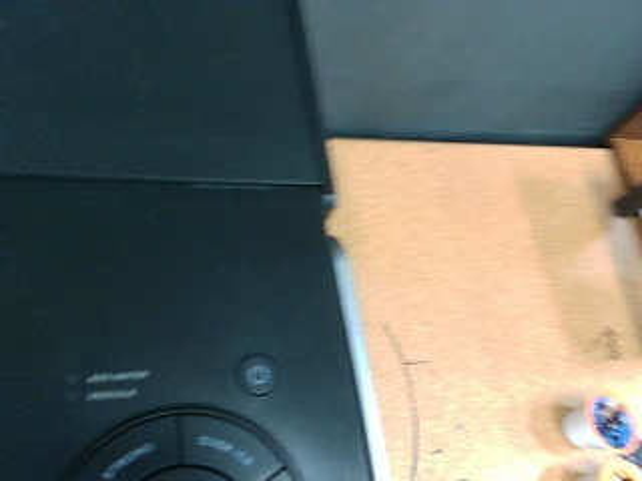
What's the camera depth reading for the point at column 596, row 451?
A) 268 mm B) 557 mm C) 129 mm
B) 557 mm
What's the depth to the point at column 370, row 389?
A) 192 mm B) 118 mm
A) 192 mm
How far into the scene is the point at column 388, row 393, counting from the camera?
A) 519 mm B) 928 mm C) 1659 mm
A) 519 mm
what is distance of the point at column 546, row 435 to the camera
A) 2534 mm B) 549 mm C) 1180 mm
B) 549 mm
